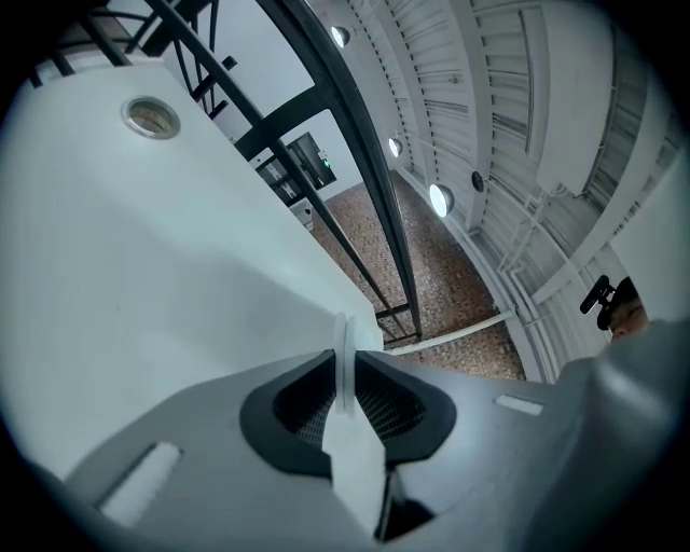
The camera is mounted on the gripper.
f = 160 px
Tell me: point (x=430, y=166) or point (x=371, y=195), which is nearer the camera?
Point (x=371, y=195).

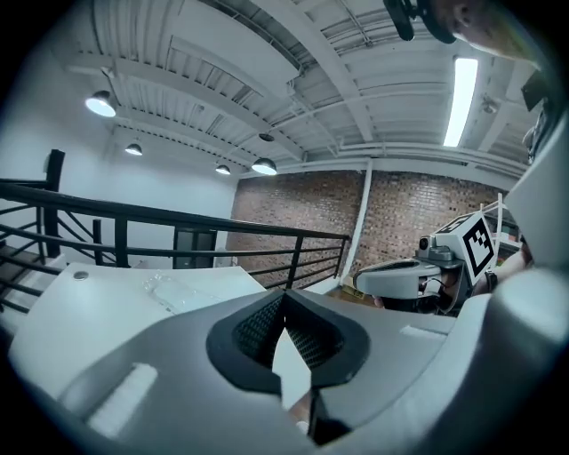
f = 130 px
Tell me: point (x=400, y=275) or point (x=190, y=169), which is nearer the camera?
Point (x=400, y=275).

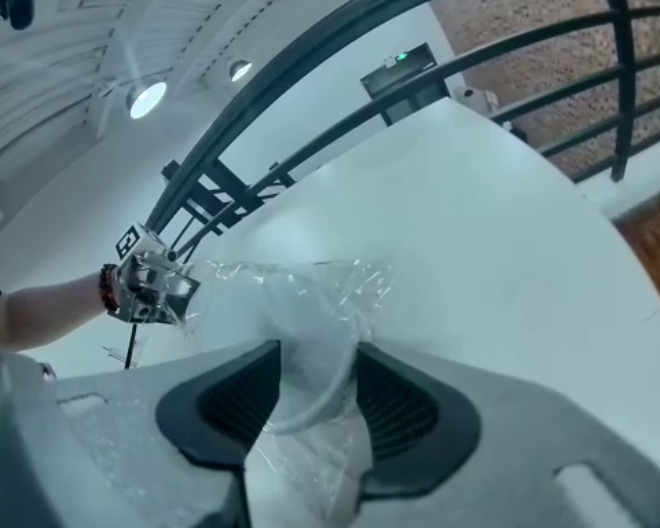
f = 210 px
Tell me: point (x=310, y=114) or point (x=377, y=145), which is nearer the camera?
Point (x=377, y=145).

